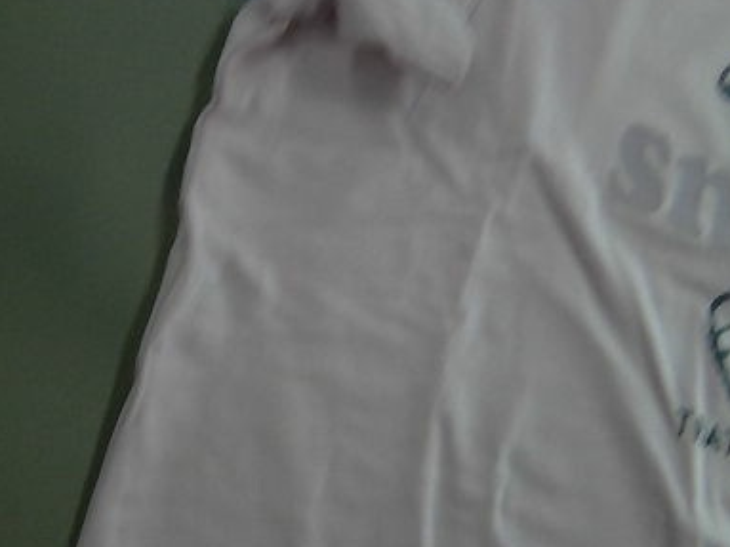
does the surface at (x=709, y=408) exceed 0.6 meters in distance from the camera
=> no
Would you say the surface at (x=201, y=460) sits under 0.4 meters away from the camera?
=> yes
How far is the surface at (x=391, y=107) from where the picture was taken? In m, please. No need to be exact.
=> It's about 0.29 meters away.
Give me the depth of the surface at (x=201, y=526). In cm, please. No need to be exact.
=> Depth: 26 centimeters.
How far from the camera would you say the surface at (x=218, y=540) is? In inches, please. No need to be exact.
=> The depth is 10 inches.
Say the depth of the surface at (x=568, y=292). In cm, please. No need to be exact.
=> The surface at (x=568, y=292) sits about 32 centimeters away.
